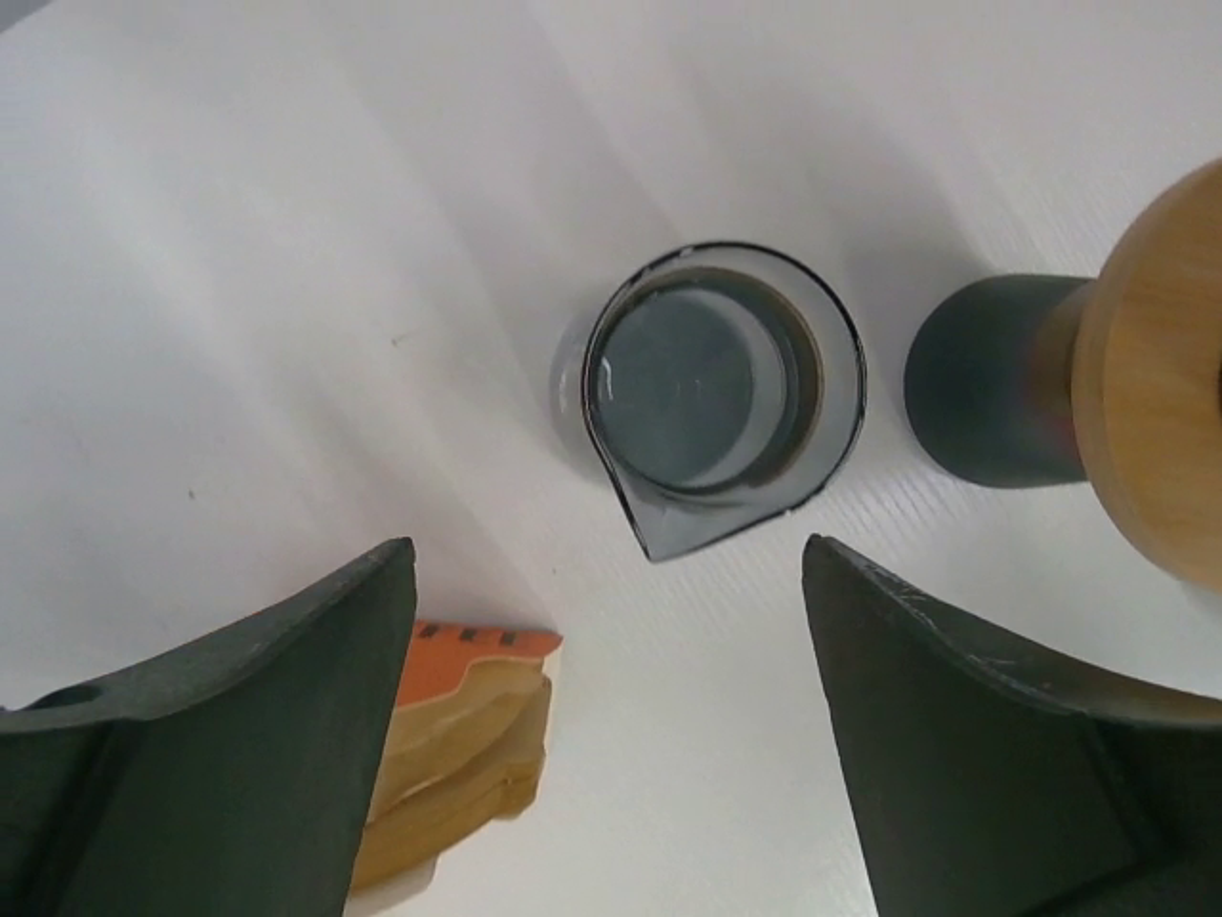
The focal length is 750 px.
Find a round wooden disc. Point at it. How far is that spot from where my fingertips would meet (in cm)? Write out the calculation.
Where the fingertips would meet: at (608, 553), depth: about 14.9 cm
Round wooden disc: at (1148, 352), depth: about 18.2 cm
Ahead = object depth - fingertip depth = 18.2 - 14.9 = 3.3 cm
Right of the fingertips: about 13.3 cm
Down from the fingertips: about -4.5 cm
Total distance = sqrt(ahead^2 + right^2 + down^2) = sqrt(3.3^2 + 13.3^2 + (-4.5)^2) = 14.4 cm
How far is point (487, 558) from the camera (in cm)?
31.4
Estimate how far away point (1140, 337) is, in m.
0.182
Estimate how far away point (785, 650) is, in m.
0.327
